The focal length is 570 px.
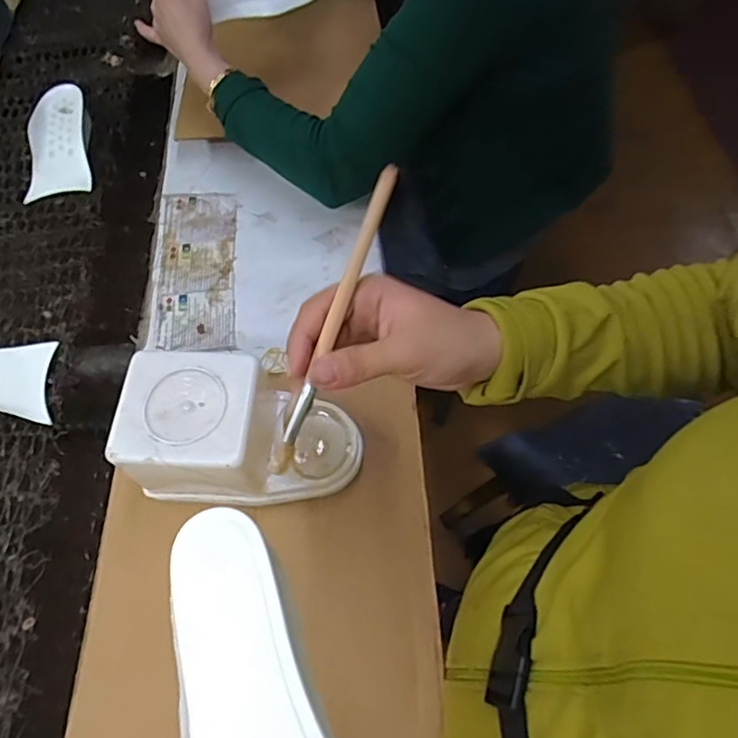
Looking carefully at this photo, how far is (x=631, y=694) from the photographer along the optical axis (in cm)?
24.9

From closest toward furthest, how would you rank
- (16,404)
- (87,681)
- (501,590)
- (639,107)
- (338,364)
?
(338,364)
(501,590)
(87,681)
(16,404)
(639,107)

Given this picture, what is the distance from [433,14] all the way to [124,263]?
2.059ft

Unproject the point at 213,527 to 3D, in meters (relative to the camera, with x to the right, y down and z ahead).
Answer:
(-0.081, 0.081, 0.291)

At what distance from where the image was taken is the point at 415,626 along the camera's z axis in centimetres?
47.4

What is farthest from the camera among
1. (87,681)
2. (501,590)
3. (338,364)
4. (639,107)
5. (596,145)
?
(639,107)

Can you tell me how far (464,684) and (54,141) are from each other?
0.781 m

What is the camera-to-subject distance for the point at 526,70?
584mm

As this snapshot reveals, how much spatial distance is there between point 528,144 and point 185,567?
0.609 metres

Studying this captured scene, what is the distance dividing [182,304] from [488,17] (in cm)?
42.3

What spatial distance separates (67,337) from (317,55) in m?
0.535

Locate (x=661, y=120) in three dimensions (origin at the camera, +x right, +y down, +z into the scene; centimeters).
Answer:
(83.8, -71.8, 165.2)

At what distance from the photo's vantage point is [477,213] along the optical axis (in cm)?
78.8

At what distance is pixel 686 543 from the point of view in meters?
0.240

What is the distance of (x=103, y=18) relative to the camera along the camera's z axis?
86.4 cm

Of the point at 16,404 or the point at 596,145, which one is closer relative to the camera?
the point at 16,404

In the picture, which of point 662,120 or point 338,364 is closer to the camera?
point 338,364

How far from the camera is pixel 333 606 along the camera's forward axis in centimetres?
47.2

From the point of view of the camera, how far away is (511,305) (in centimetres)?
33.6

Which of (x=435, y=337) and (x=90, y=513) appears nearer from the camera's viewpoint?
(x=435, y=337)

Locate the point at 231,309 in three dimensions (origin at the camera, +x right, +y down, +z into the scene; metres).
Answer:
(-0.151, -0.066, 0.606)

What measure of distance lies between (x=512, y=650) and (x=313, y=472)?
208mm

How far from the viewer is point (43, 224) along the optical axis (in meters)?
0.697
